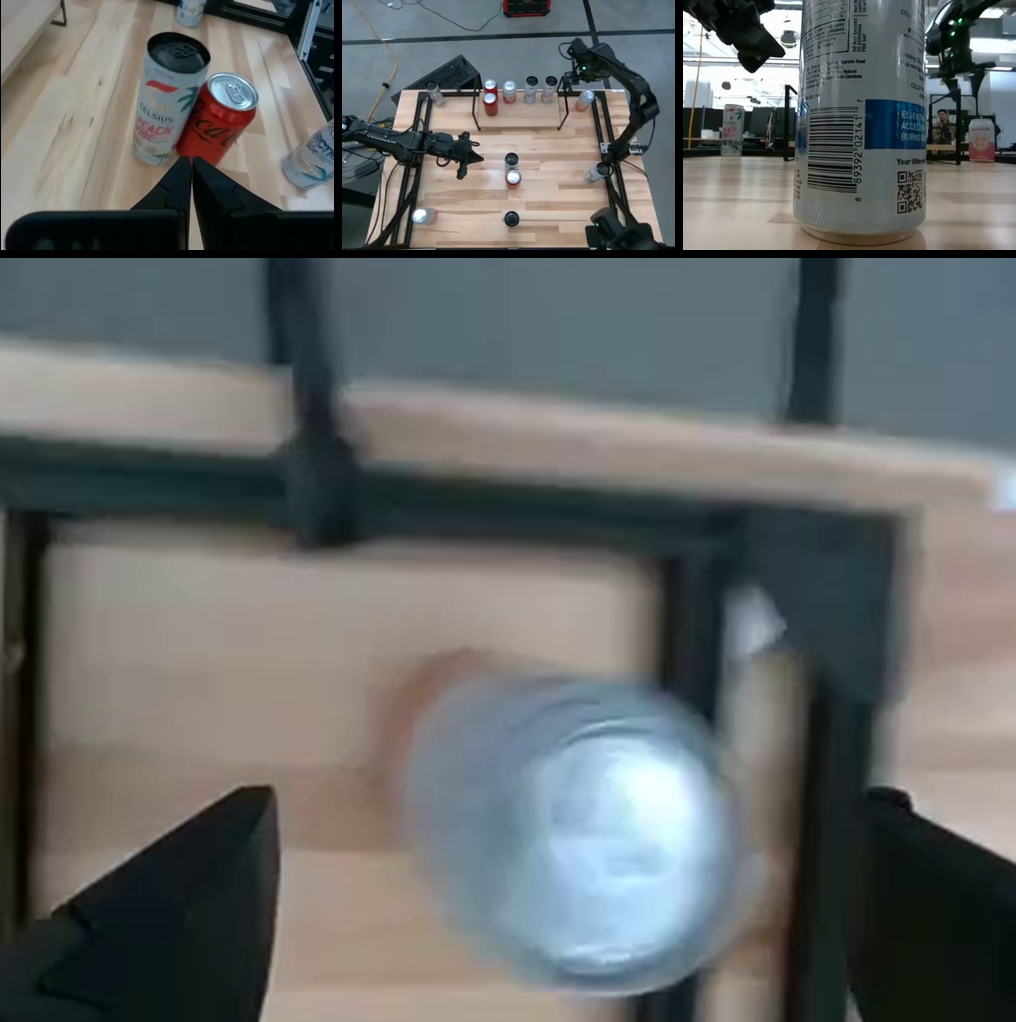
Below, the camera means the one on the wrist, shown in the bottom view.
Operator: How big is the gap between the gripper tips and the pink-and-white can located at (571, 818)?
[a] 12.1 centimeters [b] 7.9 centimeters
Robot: [b]
